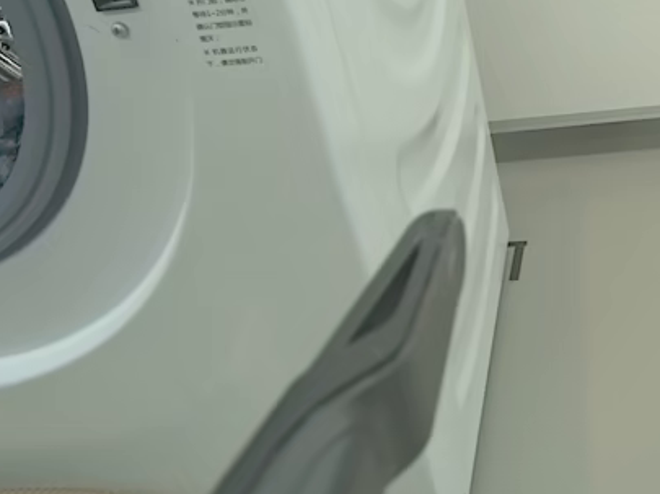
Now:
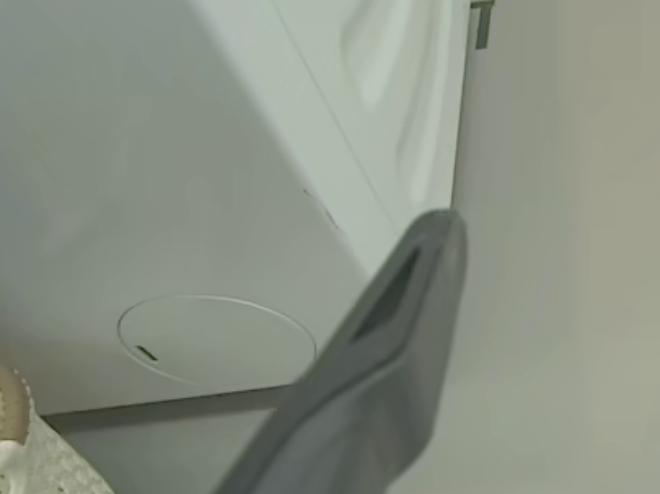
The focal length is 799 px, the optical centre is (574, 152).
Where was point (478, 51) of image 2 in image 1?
[511, 281]
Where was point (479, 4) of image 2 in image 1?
[515, 243]
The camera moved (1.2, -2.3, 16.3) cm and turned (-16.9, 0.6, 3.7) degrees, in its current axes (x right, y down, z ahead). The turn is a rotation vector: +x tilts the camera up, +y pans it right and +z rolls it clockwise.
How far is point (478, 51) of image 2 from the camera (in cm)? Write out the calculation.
In image 1: (511, 281)
Lens distortion: small
With the camera's turn undone = (511, 281) rotated by (16.9, -0.6, -3.7) degrees = (504, 48)
Disparity in x = 504 − 478 = 26 px
Pixels from centre = 504 − 574 = -70 px
Depth = (focal length × move right − pixels from centre × move ahead) ÷ disparity = (799 × 1.2 − (-70) × 16.3) ÷ 26 = (958.8 − (-1141)) ÷ 26 = 2099.8 ÷ 26 = 80.8 cm
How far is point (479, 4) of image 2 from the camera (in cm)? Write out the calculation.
In image 1: (515, 243)
Lens distortion: small
With the camera's turn undone = (515, 243) rotated by (16.9, -0.6, -3.7) degrees = (504, 9)
Disparity in x = 504 − 479 = 25 px
Pixels from centre = 504 − 574 = -70 px
Depth = (focal length × move right − pixels from centre × move ahead) ÷ disparity = (799 × 1.2 − (-70) × 16.3) ÷ 25 = (958.8 − (-1141)) ÷ 25 = 2099.8 ÷ 25 = 84.0 cm
